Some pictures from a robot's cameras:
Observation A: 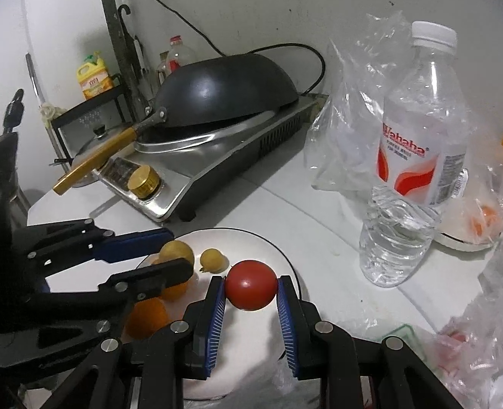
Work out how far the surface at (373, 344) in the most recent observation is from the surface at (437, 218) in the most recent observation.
13 centimeters
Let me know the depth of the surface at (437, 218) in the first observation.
14 centimeters
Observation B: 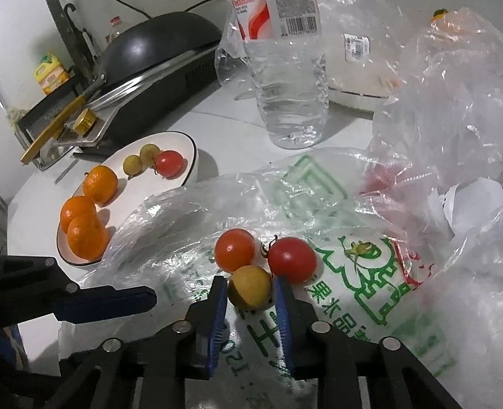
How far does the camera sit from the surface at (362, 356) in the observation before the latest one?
6 centimeters
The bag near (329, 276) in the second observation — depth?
13 centimeters
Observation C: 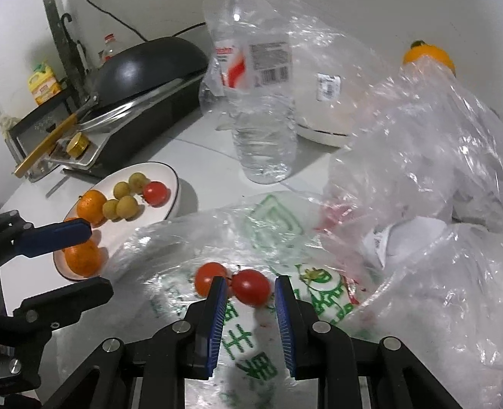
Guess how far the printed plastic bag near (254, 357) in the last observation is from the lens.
13 centimeters
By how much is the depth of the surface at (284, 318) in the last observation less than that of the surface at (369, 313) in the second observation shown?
2 centimeters
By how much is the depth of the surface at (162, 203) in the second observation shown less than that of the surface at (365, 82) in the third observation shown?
9 centimeters
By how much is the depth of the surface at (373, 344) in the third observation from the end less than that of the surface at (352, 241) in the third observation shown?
6 centimeters
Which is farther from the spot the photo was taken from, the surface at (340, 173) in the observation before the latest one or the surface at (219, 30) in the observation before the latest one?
the surface at (219, 30) in the observation before the latest one
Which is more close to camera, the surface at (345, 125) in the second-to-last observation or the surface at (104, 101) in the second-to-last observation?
the surface at (345, 125) in the second-to-last observation
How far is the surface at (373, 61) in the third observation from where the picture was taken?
20 centimeters
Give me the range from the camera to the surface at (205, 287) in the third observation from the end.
22 centimeters
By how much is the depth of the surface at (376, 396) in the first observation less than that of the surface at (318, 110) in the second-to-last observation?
15 centimeters
